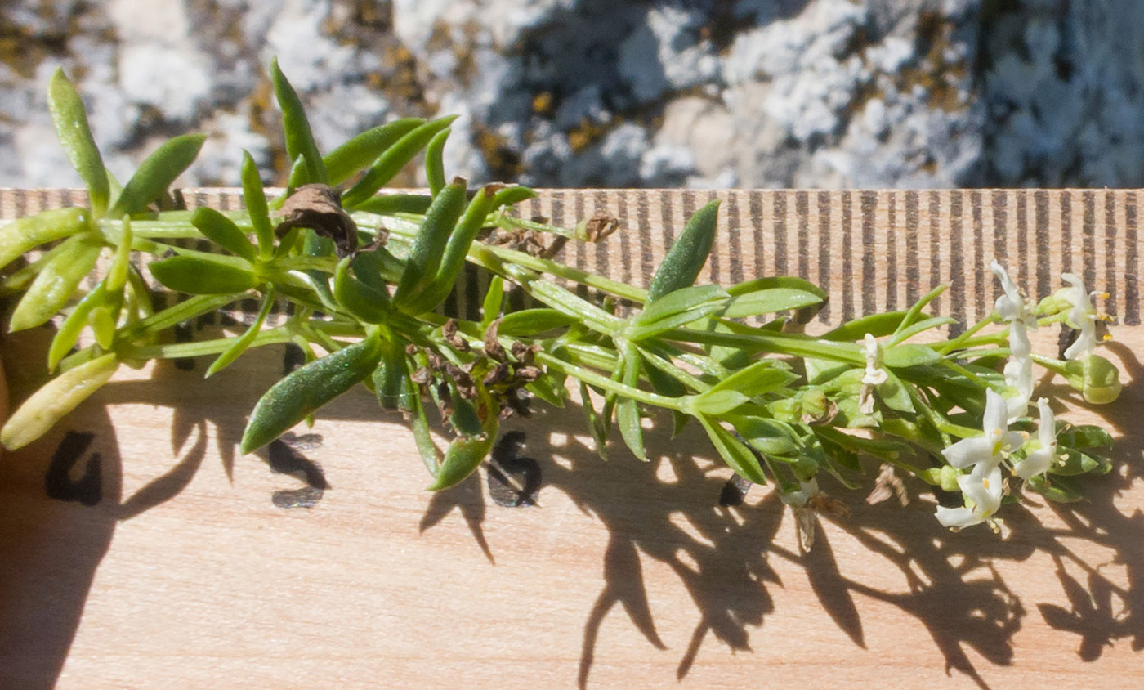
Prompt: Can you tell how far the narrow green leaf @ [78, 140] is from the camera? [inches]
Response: Estimated at 2.3 in.

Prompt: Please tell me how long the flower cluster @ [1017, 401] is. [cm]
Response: I'd put the flower cluster @ [1017, 401] at 1.2 cm.

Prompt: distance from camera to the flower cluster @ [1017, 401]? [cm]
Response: 5.3 cm from the camera.

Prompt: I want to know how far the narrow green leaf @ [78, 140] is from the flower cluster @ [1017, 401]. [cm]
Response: Approximately 4.4 cm.

